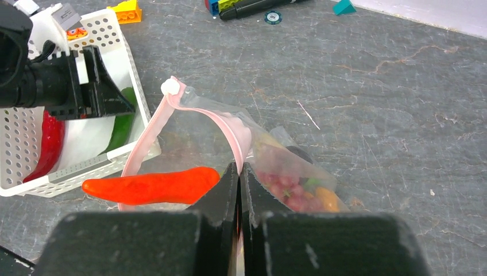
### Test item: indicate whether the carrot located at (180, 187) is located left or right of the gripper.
Relative to the gripper, the carrot located at (180, 187) is on the left.

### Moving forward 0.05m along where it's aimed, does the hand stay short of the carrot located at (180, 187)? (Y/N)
N

